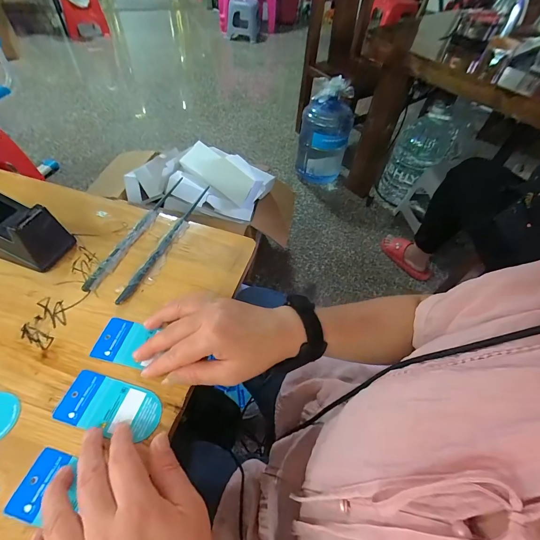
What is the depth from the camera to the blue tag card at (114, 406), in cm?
28.7
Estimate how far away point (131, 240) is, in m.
0.419
